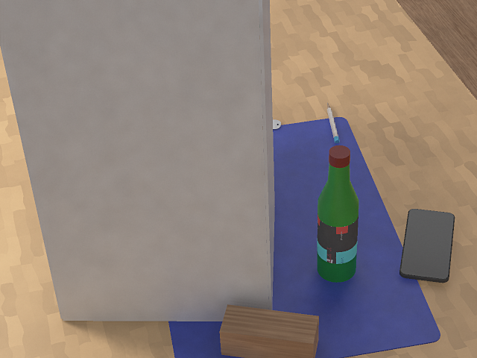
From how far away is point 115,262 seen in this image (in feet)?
4.831

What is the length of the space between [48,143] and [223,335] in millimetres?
368

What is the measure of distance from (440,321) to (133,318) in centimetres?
45.2

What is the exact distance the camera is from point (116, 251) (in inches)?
57.40

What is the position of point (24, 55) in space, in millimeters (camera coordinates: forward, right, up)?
(1252, -256, 148)

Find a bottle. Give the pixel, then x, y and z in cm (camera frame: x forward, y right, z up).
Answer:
(337,220), at (151.0, 14.4, -6.0)

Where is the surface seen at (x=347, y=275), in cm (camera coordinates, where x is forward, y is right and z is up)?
(158.9, 16.6, -14.7)

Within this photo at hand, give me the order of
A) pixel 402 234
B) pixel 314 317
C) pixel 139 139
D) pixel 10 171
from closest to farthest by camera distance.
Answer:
1. pixel 139 139
2. pixel 314 317
3. pixel 402 234
4. pixel 10 171

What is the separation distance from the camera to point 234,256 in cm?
145.5

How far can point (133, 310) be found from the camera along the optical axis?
5.036 ft

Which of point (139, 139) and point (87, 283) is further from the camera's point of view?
point (87, 283)

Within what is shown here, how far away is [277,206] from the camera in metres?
1.730

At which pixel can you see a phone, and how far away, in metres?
(427, 245), 1.634 metres

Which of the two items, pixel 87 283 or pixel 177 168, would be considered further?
pixel 87 283

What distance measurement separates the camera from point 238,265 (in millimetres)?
1465

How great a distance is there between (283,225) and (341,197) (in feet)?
0.721

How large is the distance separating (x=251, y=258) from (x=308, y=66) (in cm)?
68.6

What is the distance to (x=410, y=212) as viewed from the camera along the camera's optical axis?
1.695 meters

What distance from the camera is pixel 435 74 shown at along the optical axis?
6.580ft
